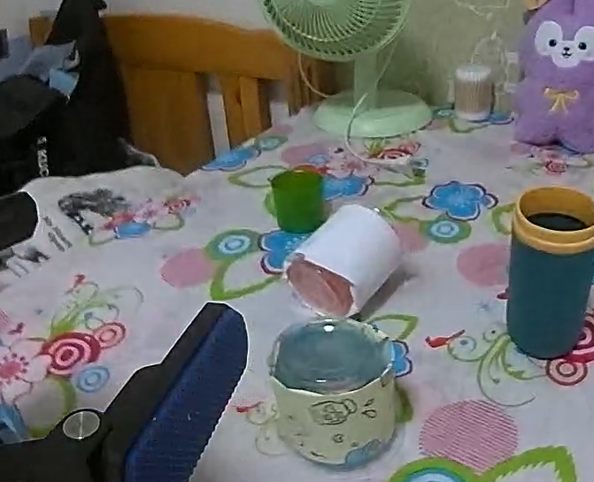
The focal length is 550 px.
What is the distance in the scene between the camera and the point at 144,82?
114.1 centimetres

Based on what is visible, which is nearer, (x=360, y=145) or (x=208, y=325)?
(x=208, y=325)

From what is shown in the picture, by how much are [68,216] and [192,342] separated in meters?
0.704

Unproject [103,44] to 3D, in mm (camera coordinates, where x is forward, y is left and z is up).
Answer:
(1068, 436, 392)

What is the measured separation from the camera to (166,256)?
20.39 inches

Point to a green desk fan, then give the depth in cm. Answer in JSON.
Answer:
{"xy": [336, 2], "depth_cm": 60.6}

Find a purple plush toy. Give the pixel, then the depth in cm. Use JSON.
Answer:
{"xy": [564, 70], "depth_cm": 59.2}

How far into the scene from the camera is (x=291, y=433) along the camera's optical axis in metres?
0.298

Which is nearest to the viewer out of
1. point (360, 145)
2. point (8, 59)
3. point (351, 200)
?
point (351, 200)

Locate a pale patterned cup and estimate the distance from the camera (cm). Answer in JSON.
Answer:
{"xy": [332, 401], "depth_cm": 26.8}

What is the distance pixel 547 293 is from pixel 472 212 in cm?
22.7

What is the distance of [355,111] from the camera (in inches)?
29.08

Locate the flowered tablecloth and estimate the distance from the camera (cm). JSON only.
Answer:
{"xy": [541, 451], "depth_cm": 28.3}

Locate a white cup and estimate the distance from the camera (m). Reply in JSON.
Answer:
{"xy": [345, 260], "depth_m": 0.390}

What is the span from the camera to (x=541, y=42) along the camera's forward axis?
0.614 metres

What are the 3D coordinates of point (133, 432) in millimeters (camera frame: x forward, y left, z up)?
(82, 28, -31)

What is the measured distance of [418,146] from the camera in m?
0.684

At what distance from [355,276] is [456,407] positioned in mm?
116

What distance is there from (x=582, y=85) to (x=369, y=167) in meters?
0.288

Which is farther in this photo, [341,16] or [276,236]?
[341,16]

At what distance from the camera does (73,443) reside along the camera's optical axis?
0.079 metres

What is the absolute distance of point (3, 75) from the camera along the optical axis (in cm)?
123.0

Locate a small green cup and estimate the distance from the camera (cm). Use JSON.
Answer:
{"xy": [296, 202], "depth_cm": 51.4}
